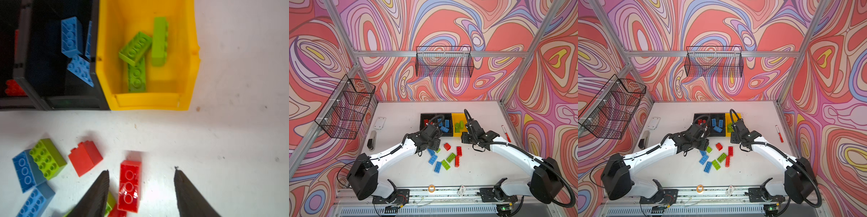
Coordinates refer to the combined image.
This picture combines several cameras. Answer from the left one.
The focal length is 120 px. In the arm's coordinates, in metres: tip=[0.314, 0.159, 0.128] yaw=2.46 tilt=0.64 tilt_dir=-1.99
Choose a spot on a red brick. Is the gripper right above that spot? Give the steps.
Red brick: at (129, 185)
Spot straight below the gripper: (151, 150)
Gap right in the picture ≈ -0.033 m
Gap up in the picture ≈ -0.048 m
Picture right, in the arm's axes = (cos(yaw), sin(yaw)) = (cos(2.46), sin(2.46)) = (-0.777, 0.630)
Picture up, in the arm's axes = (-sin(yaw), cos(yaw)) = (-0.630, -0.777)
Move = gap right · picture right + gap up · picture up = -0.033 · (-0.777, 0.630) + (-0.048) · (-0.630, -0.777) = (0.056, 0.017) m
Target = tip + move = (0.314, 0.159) + (0.056, 0.017) = (0.370, 0.176) m
Distance to move = √(0.056² + 0.017²) = 0.059 m
Lined up (within 0.02 m)? 0.059 ≥ 0.02, so no
